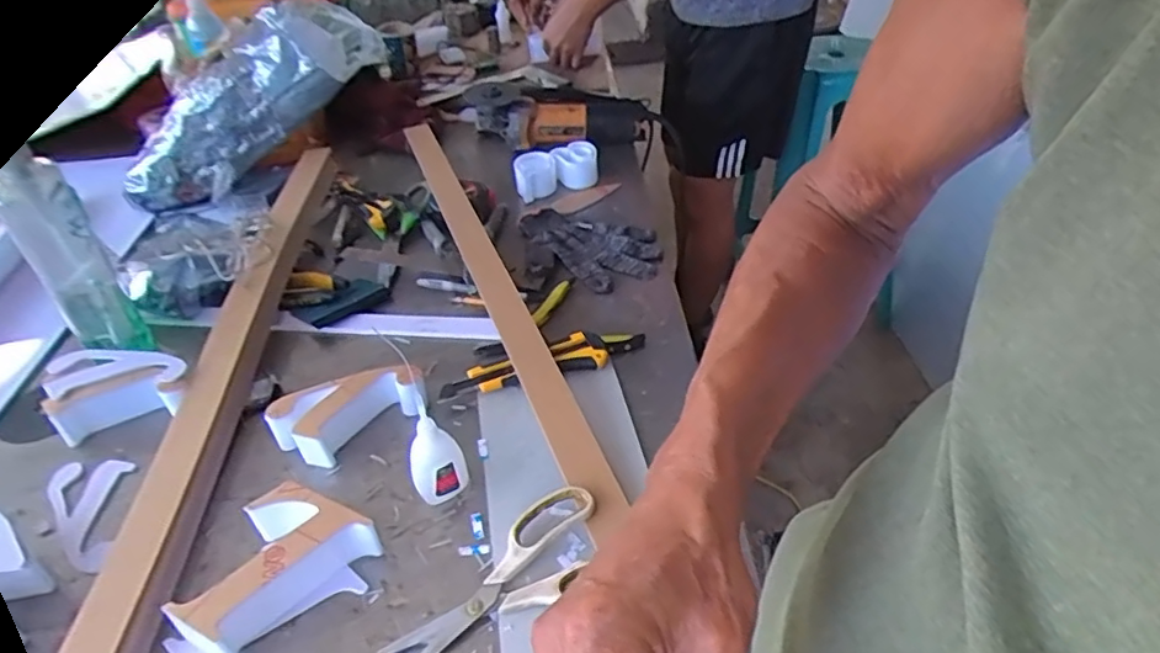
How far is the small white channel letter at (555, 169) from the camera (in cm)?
101.4
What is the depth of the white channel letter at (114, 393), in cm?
67.6
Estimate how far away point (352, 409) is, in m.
0.621
